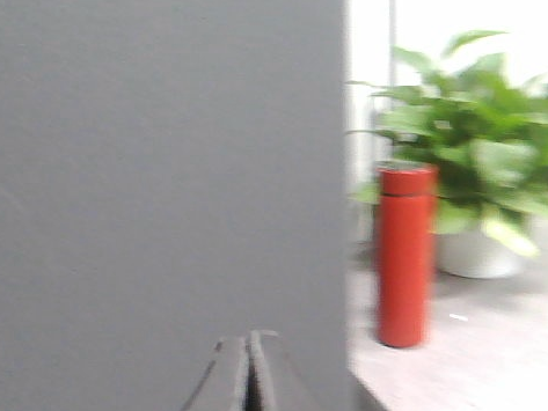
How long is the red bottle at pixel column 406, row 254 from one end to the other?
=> 24.0 centimeters.
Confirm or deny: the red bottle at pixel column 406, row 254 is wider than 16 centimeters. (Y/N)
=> N.
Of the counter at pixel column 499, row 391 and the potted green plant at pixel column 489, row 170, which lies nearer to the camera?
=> The counter.
